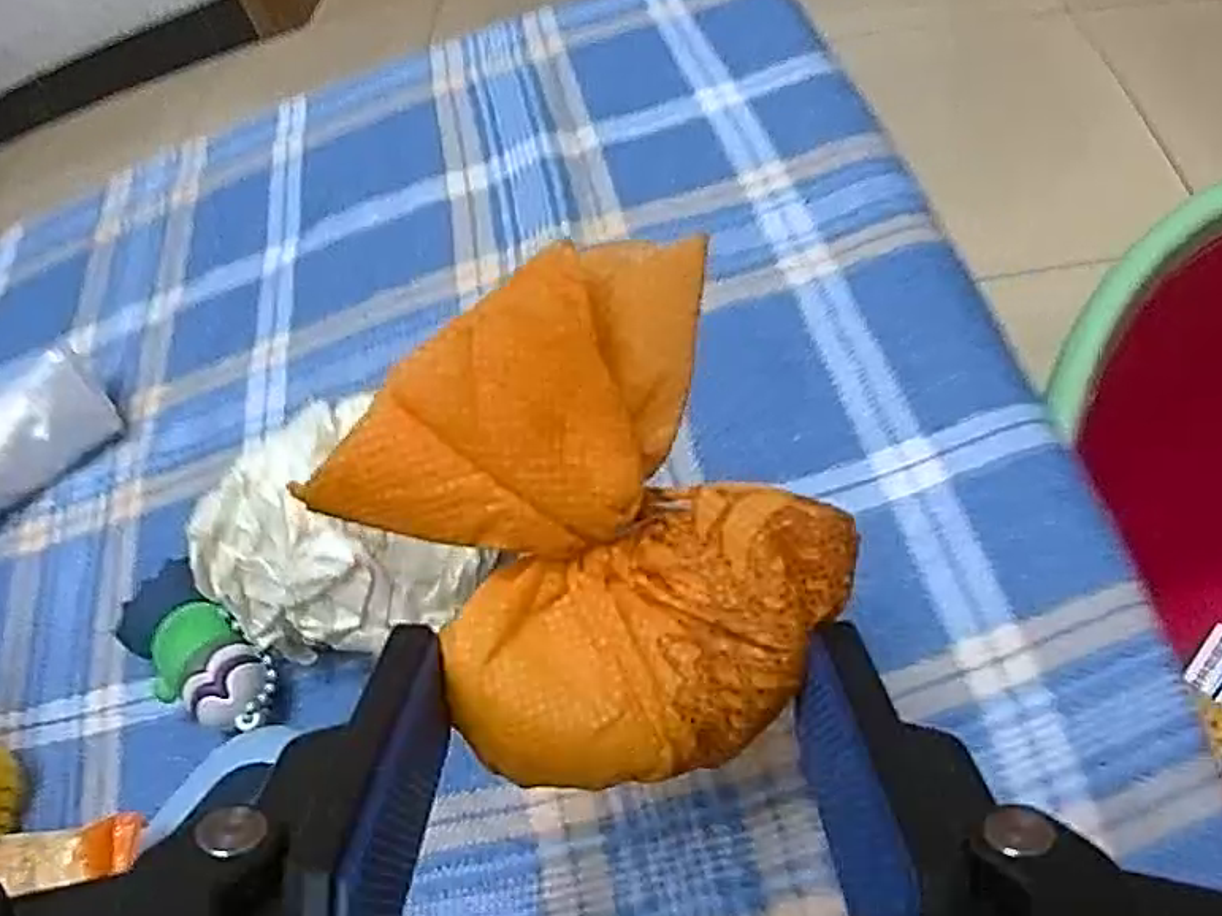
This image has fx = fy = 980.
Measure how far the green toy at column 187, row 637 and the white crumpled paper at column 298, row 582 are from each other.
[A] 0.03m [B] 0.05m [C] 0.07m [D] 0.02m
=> B
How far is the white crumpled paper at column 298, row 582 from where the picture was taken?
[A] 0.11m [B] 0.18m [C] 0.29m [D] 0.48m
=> B
